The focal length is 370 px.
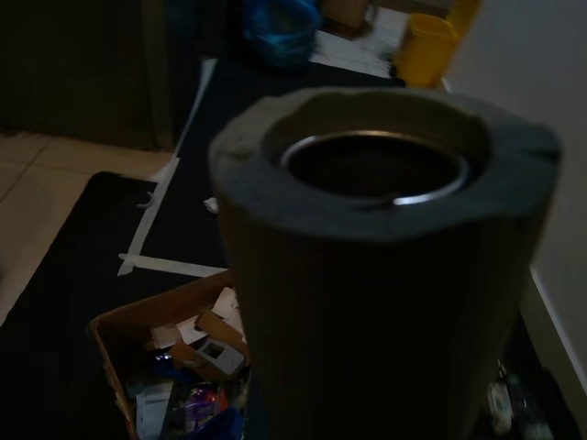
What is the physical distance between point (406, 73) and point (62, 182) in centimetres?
150.0

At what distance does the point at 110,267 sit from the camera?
89.5cm

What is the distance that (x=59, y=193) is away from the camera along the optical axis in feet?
3.249

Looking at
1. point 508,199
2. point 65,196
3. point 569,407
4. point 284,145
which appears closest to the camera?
point 508,199

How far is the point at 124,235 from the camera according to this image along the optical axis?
37.60 inches

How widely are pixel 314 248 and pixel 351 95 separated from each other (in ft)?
0.168

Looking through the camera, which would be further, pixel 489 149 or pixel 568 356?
pixel 568 356

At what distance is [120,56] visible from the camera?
918mm

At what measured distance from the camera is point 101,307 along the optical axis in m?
0.833

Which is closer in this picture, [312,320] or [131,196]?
[312,320]

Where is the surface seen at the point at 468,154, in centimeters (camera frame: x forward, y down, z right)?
(8.1, -1.4, 3.8)

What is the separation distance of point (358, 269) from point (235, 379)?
697 millimetres

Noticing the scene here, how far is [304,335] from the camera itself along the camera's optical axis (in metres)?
0.074

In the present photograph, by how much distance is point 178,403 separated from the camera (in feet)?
2.255

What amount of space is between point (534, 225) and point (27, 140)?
132.7 cm

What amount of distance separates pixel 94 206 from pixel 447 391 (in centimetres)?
107.0

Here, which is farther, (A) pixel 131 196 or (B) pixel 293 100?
(A) pixel 131 196

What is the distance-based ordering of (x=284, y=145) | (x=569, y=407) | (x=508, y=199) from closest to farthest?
(x=508, y=199), (x=284, y=145), (x=569, y=407)

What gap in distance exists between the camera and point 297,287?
0.221ft

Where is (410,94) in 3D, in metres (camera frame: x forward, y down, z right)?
(0.092, -0.030, 0.029)

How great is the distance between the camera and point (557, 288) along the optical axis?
3.098ft

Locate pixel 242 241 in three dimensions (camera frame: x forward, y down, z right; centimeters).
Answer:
(6.9, 0.4, -1.0)

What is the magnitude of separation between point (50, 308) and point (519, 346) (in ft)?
3.703
